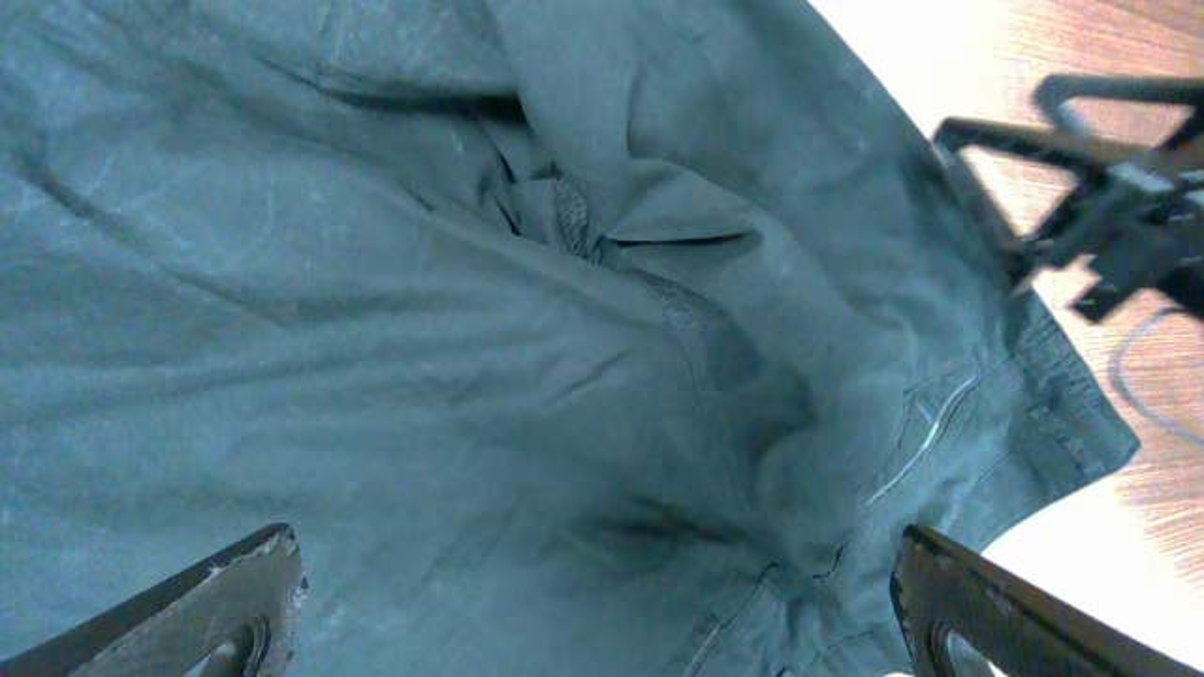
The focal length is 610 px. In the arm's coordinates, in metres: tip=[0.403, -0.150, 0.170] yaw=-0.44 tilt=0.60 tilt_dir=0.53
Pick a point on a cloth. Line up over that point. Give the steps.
Cloth: at (503, 284)
Spot straight below the gripper: (449, 426)
Offset right in the image ≈ 0.023 m
Offset up in the image ≈ 0.063 m
Image right, in the arm's axes = (cos(yaw), sin(yaw)) = (cos(-0.44), sin(-0.44)) = (0.905, -0.426)
Image up, in the arm's axes = (-sin(yaw), cos(yaw)) = (0.426, 0.905)
Move = offset right × image right + offset up × image up = 0.023 × (0.905, -0.426) + 0.063 × (0.426, 0.905) = (0.048, 0.047) m
New position = tip + move = (0.403, -0.150) + (0.048, 0.047) = (0.451, -0.103) m
Length of the move = √(0.048² + 0.047²) = 0.067 m
Lined up already (within 0.02 m)? 0.067 ≥ 0.02, so no
